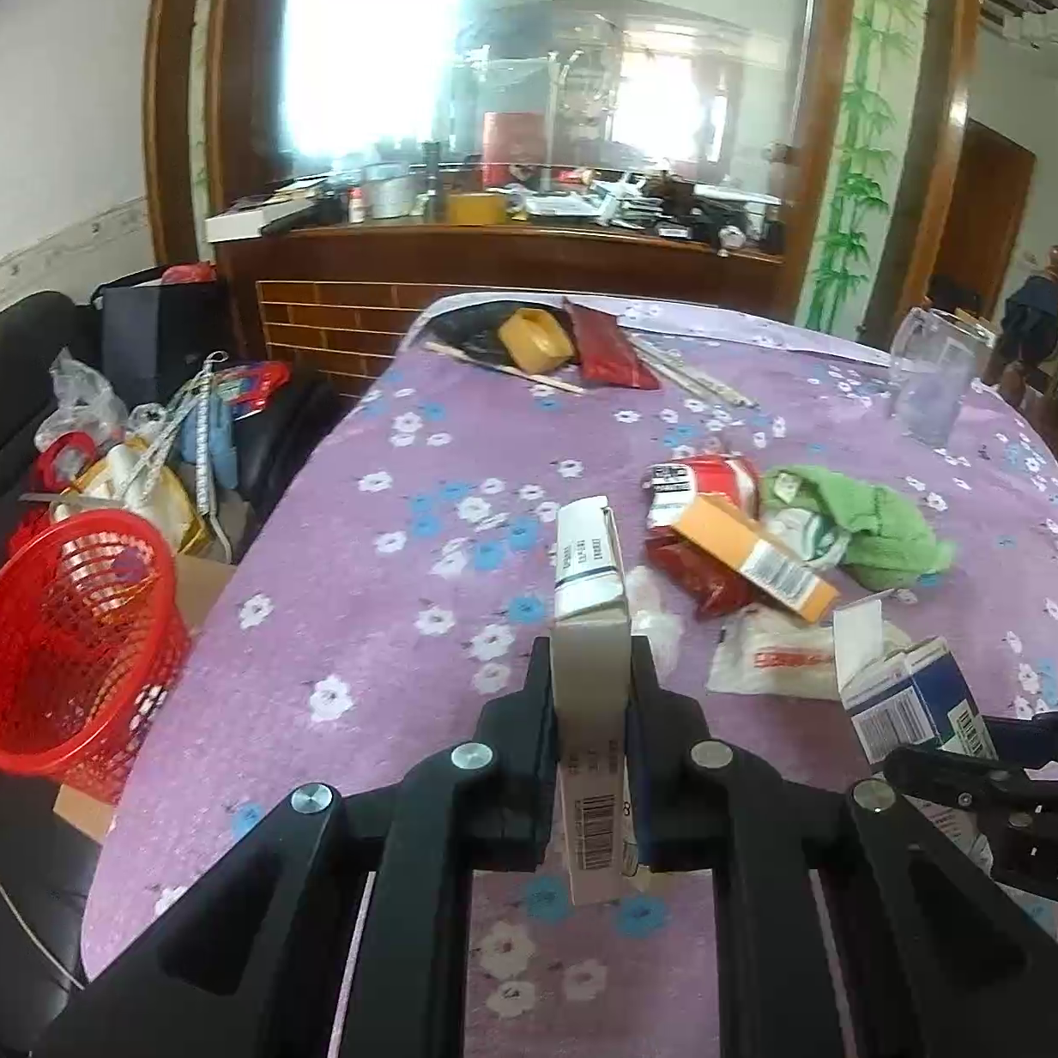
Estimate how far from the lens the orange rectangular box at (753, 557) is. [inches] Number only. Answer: 11.5
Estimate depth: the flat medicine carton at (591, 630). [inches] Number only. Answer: 3.4
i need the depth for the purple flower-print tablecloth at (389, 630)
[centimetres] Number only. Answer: 28.0
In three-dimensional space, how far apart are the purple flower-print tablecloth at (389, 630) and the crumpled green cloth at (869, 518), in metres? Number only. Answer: 0.313
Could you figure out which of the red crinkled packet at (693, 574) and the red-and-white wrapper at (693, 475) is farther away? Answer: red-and-white wrapper
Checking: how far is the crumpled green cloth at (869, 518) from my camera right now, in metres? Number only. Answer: 0.324
